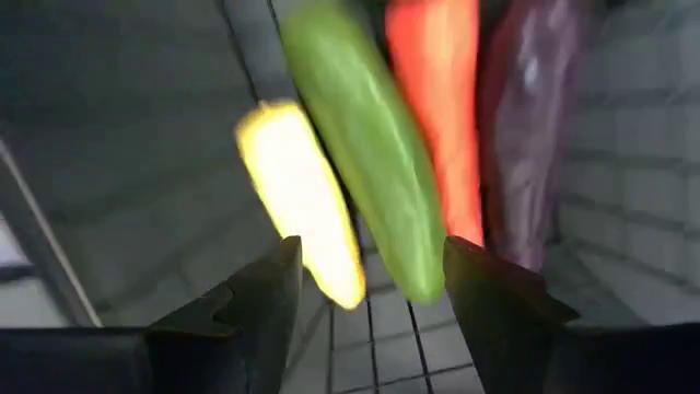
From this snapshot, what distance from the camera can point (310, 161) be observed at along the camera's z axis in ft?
0.590

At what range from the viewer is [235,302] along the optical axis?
66 millimetres

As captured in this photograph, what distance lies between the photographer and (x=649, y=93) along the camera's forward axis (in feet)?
0.488

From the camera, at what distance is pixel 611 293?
0.691 ft

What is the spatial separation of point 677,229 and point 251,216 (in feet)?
0.716

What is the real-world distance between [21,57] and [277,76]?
0.500 ft

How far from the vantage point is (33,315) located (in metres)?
0.231

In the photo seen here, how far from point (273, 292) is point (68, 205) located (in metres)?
0.227

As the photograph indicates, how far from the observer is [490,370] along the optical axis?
0.081m

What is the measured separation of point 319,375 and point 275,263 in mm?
205

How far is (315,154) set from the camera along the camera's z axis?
0.593ft

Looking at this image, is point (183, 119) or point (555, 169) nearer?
point (555, 169)

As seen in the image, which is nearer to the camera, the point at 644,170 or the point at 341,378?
the point at 644,170

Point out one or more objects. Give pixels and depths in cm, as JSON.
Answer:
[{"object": "purple eggplant", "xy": [537, 120], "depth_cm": 16.5}, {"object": "green cucumber", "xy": [366, 174], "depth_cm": 16.9}]

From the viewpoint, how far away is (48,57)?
0.205 m

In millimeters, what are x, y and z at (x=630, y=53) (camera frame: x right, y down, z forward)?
(121, -61, 152)

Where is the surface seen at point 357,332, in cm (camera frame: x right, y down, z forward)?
(0.6, 9.3, 24.0)
